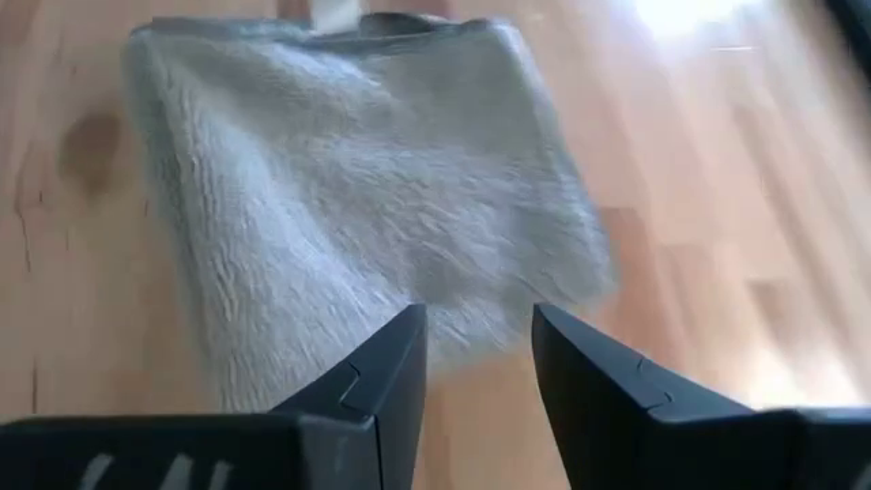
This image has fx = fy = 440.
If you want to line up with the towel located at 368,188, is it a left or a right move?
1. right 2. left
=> 2
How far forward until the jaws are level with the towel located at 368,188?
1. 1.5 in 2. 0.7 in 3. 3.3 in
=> 3
